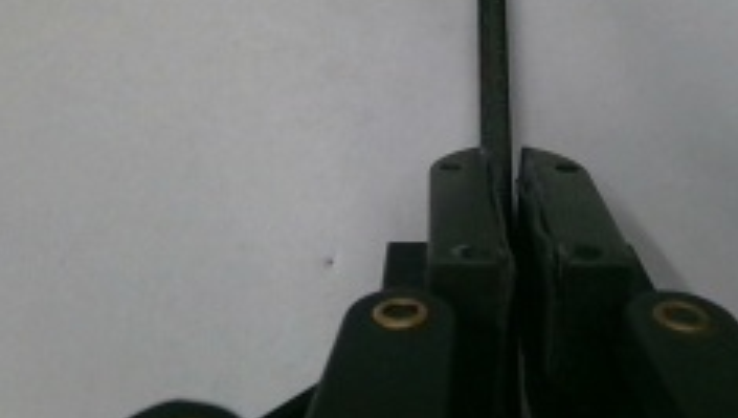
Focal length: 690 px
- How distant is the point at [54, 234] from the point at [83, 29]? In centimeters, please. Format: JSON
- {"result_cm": 3.9}
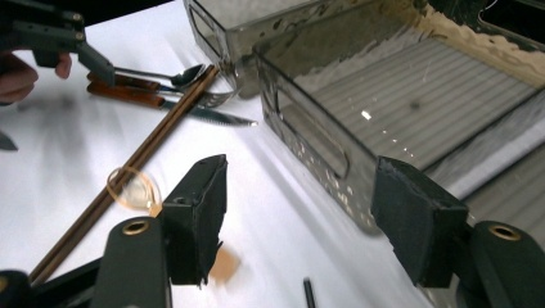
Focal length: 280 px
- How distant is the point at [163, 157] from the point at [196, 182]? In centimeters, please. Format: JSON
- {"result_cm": 19.1}
